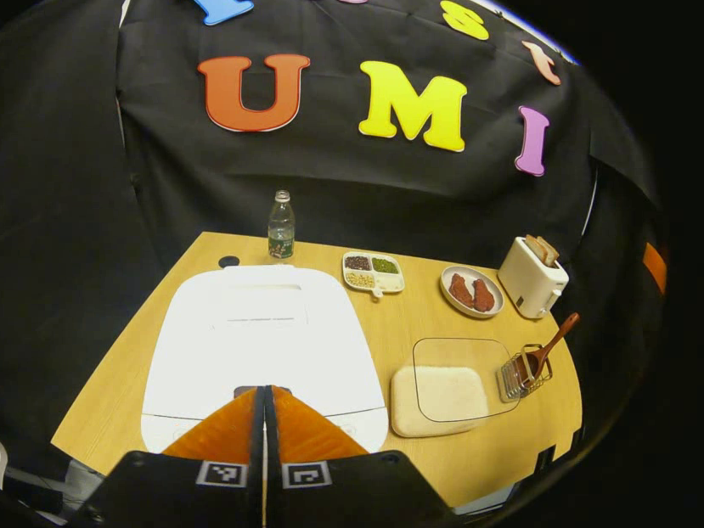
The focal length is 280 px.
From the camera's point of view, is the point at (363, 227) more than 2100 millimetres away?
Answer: nope
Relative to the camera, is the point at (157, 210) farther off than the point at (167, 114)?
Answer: yep
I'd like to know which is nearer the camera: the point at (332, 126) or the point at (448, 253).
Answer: the point at (332, 126)
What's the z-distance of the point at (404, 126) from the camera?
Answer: 690 millimetres
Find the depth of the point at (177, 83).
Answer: 482 millimetres
